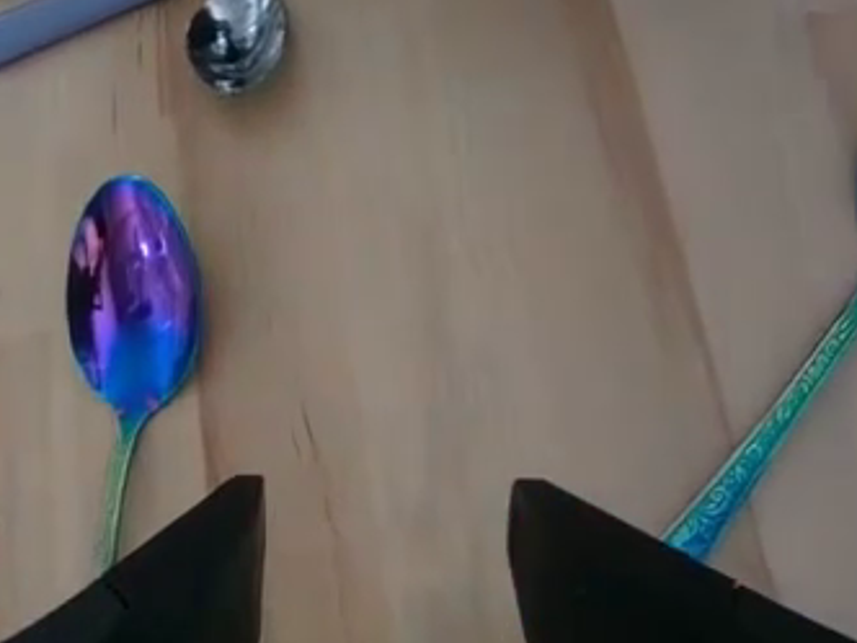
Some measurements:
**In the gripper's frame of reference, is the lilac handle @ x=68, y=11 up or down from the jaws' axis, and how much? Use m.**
up 0.077 m

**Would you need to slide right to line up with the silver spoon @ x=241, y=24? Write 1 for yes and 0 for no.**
0

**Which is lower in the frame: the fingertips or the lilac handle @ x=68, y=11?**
the fingertips

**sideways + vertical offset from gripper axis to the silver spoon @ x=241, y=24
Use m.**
left 0.036 m and up 0.071 m

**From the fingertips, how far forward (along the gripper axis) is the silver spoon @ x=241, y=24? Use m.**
approx. 0.185 m

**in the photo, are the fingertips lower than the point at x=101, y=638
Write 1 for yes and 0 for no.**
0

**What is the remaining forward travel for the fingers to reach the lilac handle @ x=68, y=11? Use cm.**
approx. 21.5 cm

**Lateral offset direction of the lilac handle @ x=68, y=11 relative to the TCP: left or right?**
left

